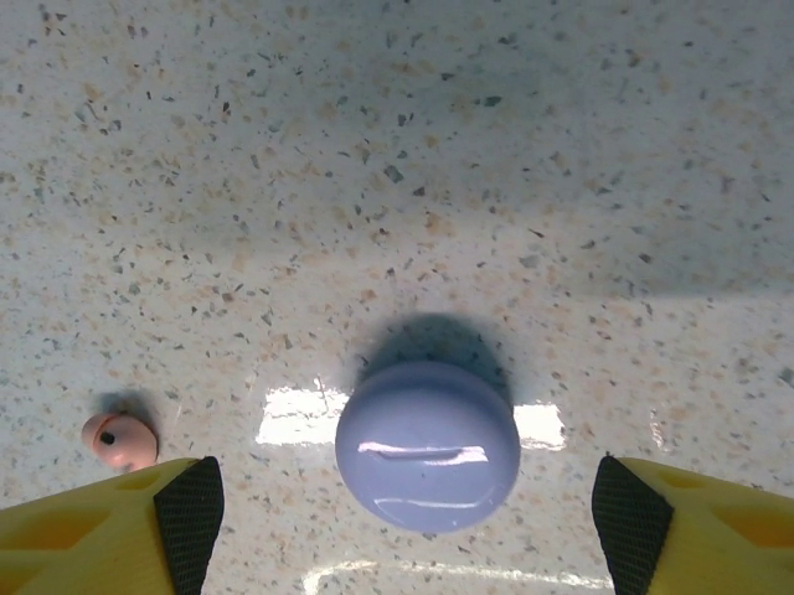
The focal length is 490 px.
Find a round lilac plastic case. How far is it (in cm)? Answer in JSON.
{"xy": [428, 446], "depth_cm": 12.1}
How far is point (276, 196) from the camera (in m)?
0.126
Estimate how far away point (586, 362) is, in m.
0.129
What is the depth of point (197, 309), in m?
0.140
